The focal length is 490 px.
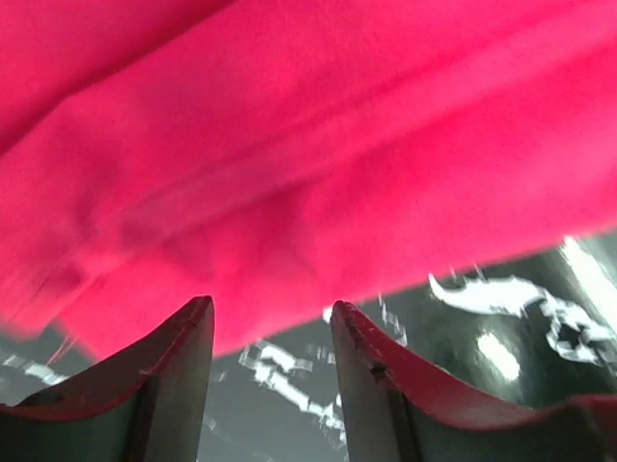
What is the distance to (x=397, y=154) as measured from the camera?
120 mm

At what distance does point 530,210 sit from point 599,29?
0.138ft

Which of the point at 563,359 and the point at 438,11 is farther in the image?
the point at 563,359

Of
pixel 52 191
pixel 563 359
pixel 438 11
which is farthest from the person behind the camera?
pixel 563 359

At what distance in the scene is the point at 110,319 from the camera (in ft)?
0.486

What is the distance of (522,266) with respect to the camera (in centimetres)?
15.0

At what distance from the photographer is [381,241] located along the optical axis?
0.436 ft

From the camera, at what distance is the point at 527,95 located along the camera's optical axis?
0.110 m

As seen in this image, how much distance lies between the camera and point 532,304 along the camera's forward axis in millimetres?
160

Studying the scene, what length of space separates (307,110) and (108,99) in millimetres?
48

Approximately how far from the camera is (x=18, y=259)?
0.131 meters

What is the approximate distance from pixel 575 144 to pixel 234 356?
144 millimetres

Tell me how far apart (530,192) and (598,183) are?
0.050 feet

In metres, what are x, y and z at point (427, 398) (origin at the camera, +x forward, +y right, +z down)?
(0.077, 0.019, 0.026)

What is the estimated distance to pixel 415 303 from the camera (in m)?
0.166

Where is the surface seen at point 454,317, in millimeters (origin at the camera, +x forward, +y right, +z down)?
(168, 49, 29)

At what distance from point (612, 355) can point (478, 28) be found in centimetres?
12.9

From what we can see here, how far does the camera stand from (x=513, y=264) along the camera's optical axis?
150 mm

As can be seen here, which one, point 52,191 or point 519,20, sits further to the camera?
point 52,191

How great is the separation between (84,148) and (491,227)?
105 mm

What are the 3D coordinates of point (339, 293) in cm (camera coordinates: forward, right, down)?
(14.5, 0.9, 1.8)

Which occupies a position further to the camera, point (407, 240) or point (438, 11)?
point (407, 240)

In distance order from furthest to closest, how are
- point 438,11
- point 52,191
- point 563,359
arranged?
point 563,359 > point 52,191 > point 438,11
